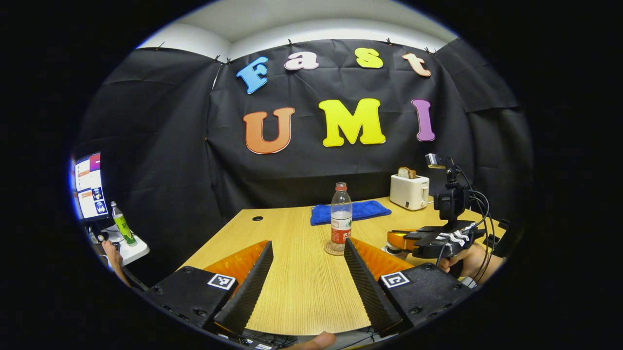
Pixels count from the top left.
1. What's the camera depth reading for point 229,230?
A: 53.1 cm B: 26.8 cm C: 105.2 cm
A
2. What's the depth to the wooden table located at 292,291?
A: 23.4 cm B: 41.1 cm C: 13.3 cm D: 7.6 cm
A
3. Depth of the round coaster located at 333,252 from the viewer?
A: 20.7 cm B: 68.0 cm C: 37.5 cm
C
4. how far is it the white toaster located at 410,192 to the wooden table located at 292,291
A: 291.0 cm B: 60.3 cm C: 132.5 cm
B
5. I'm trying to tell which is farther from the camera, point 210,239 or the white toaster located at 410,192.
A: the white toaster located at 410,192 B: point 210,239
A
